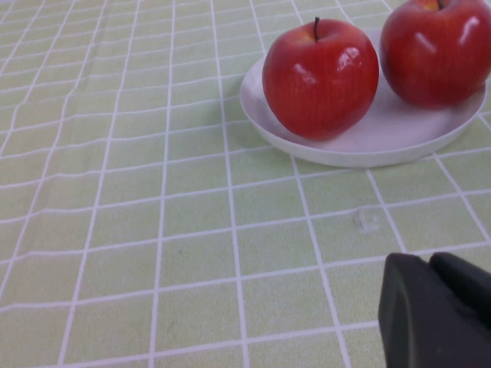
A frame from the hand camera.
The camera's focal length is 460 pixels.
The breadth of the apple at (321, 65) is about 3.2 inches.
